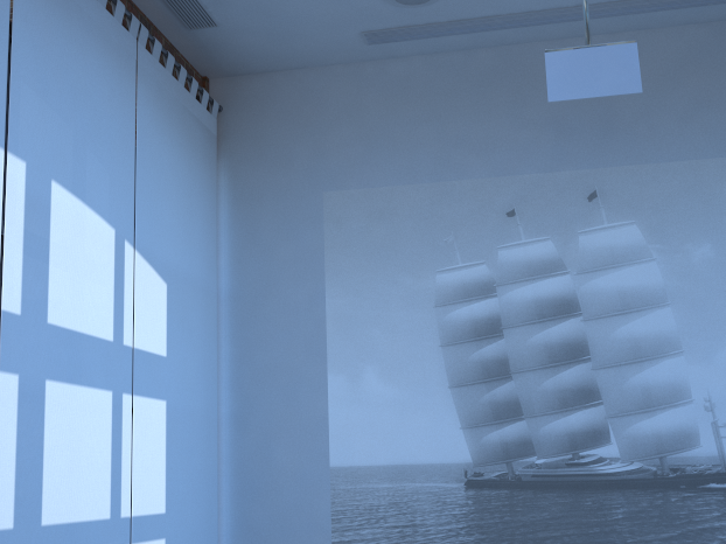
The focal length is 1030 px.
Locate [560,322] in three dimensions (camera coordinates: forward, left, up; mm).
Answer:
(6448, -1221, -314)

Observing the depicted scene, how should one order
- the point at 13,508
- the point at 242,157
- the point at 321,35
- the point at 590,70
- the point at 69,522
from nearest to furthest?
1. the point at 13,508
2. the point at 69,522
3. the point at 590,70
4. the point at 321,35
5. the point at 242,157

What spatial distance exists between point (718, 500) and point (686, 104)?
242 cm

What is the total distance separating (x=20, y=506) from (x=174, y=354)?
6.23ft

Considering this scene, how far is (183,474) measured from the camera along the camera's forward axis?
6.02 metres

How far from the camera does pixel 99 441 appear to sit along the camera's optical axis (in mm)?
4950

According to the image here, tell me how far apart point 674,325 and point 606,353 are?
0.43 meters

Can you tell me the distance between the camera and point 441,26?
649 cm

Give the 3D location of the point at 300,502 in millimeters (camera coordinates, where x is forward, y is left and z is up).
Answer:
(6546, 397, -1460)

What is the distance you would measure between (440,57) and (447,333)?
1.85 meters

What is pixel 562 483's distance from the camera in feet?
20.6

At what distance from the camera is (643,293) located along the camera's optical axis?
6.39 m

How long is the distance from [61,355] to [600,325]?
3330 mm

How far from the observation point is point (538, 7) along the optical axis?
6311mm

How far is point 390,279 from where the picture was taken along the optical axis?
6.70 meters

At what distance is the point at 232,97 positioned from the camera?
7.16m

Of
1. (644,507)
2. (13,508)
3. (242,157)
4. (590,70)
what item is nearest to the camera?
(13,508)

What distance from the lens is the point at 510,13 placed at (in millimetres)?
6373

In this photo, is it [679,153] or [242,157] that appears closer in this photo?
[679,153]

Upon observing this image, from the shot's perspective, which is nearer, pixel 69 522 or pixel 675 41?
pixel 69 522

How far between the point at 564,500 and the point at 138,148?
3.24m

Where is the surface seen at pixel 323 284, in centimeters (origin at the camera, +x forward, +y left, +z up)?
(678, 26, -8)
